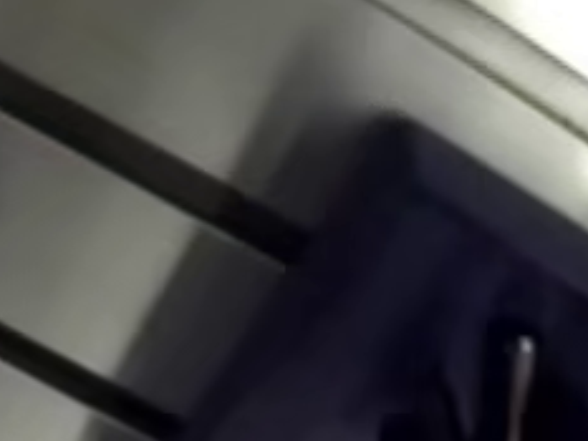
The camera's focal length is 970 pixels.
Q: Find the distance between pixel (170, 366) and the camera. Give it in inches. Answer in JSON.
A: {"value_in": 7.5}
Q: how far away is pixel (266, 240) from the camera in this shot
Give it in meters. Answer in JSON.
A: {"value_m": 0.181}
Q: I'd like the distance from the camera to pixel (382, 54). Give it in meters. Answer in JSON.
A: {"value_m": 0.162}
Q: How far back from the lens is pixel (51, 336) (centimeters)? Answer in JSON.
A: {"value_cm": 18.9}
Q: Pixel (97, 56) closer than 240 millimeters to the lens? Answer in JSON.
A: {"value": true}
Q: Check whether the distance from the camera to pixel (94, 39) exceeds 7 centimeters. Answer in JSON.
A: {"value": true}
